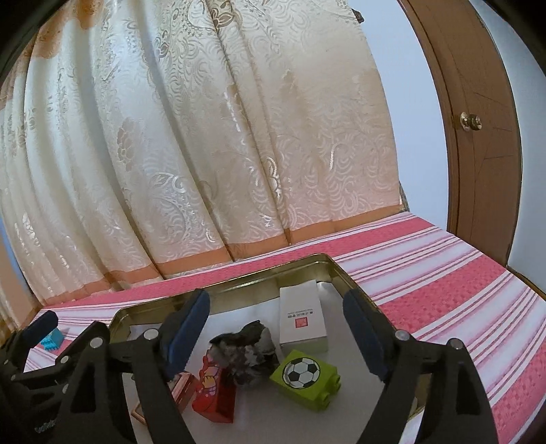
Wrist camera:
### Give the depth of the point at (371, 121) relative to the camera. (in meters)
Roughly 0.294 m.

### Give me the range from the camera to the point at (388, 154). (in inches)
Estimated at 12.8 in.

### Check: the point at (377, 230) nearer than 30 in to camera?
yes

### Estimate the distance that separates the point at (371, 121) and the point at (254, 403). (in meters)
Roughly 0.414 m.

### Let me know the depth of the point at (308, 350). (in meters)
0.162 m or so.

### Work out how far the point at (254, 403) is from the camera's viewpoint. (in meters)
I'd say 0.132 m.

